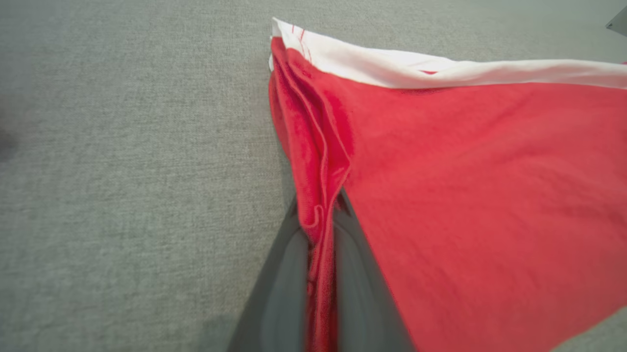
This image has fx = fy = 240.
Query: Depth of the spot at pixel (106, 279) from the viewer in millimeters? Number only.
Result: 81
Query: Depth of the spot at pixel (170, 63) from the viewer in millimeters? Number only.
Result: 137
Query: Depth of the spot at pixel (191, 308) from the viewer in millimeters? Number only.
Result: 82
Query: Depth of the spot at pixel (470, 271) from the viewer in millimeters? Number only.
Result: 98
Query: Depth of the spot at pixel (180, 17) from the viewer in millimeters? Number only.
Result: 164
Query: Depth of the spot at pixel (485, 250) from the viewer in millimeters? Number only.
Result: 104
Query: Tell me the distance between the camera and the spot at pixel (215, 30). Measure in millimeters. Number only.
Result: 160
Query: Roughly how far is the spot at pixel (215, 30) from the spot at pixel (180, 17) in the actual scene in millimeters? Number only.
Result: 31
